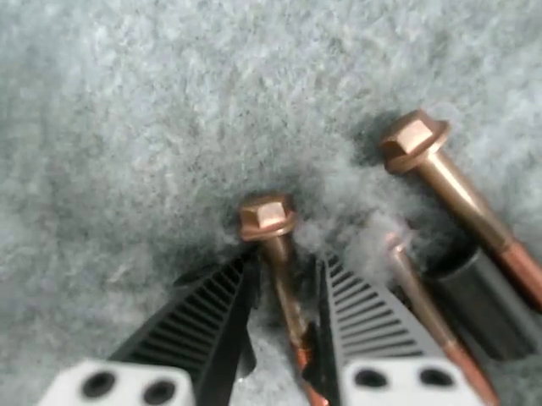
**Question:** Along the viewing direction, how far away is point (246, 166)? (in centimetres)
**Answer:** 11.7cm

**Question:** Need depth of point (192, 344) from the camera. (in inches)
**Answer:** 3.5in

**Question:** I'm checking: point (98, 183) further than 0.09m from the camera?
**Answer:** yes

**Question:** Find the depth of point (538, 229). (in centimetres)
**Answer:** 11.3cm

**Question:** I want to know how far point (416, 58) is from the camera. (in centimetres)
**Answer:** 10.7cm

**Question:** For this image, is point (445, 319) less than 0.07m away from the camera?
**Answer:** no

